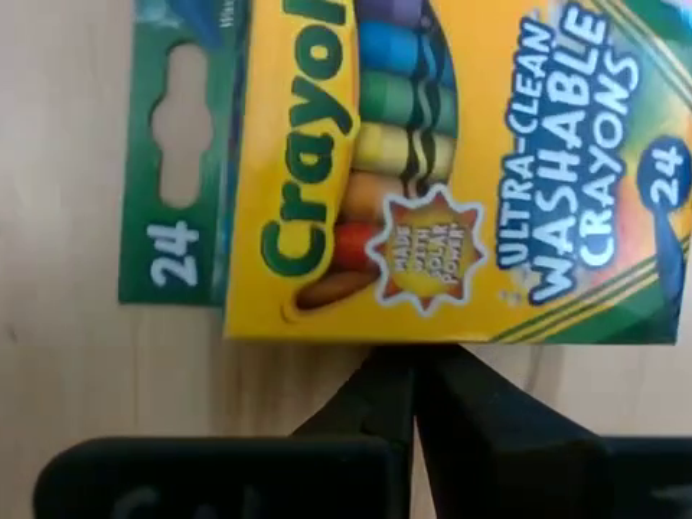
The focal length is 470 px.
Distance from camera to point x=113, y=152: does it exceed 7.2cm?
Yes.
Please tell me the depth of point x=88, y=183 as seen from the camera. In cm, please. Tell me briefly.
Depth: 9.4cm.
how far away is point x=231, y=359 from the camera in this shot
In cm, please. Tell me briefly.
It's 10.5cm away.
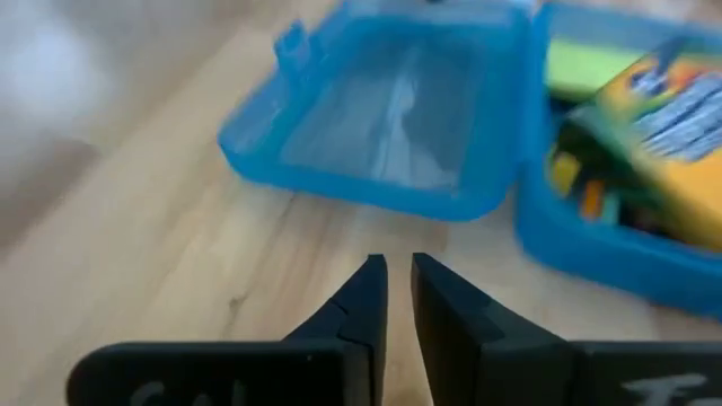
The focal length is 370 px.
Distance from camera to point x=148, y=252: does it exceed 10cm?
Yes.
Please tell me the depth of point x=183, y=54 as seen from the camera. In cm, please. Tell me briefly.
Depth: 27.1cm.
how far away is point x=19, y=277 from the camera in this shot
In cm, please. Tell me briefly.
It's 14.9cm away.
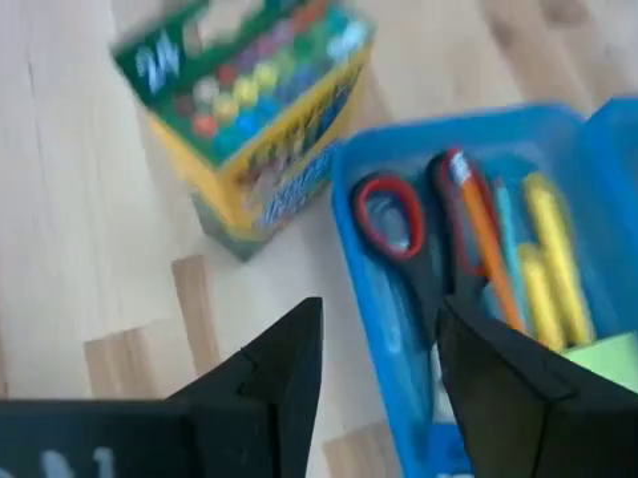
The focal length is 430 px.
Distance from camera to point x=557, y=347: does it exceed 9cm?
Yes.
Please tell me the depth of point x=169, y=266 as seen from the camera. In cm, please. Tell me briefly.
Depth: 20.5cm.
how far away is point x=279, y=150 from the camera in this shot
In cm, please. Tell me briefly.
It's 14.2cm away.
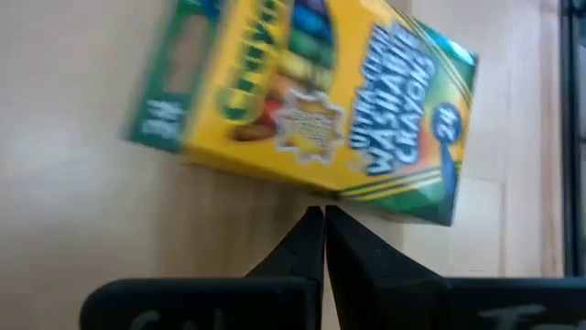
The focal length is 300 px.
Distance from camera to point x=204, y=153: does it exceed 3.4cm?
Yes.
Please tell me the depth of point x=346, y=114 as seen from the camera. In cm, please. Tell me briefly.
Depth: 9.5cm.
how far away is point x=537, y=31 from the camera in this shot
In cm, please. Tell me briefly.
It's 20.1cm away.
